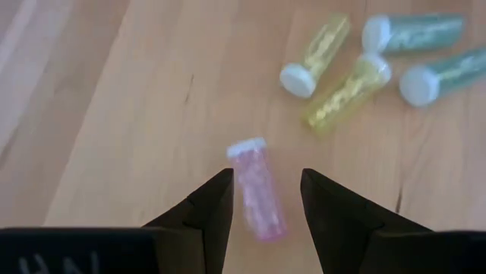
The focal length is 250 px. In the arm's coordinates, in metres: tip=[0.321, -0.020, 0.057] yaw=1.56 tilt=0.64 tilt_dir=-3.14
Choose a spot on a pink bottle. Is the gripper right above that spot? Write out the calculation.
Pink bottle: pixel (258, 189)
Where the gripper would land: (261, 192)
Gap right in the image ≈ -0.002 m
Gap up in the image ≈ 0.001 m
Image right, in the arm's axes = (cos(yaw), sin(yaw)) = (cos(1.56), sin(1.56)) = (0.011, 1.000)
Image up, in the arm's axes = (-sin(yaw), cos(yaw)) = (-1.000, 0.011)
Move = gap right * image right + gap up * image up = -0.002 * (0.011, 1.000) + 0.001 * (-1.000, 0.011) = (-0.001, -0.002) m
Target = tip + move = (0.321, -0.020) + (-0.001, -0.002) = (0.320, -0.022) m
Length of the move = sqrt((-0.001)^2 + (-0.002)^2) = 0.002 m
Lined up (within 0.02 m)? 0.002 < 0.02, so yes
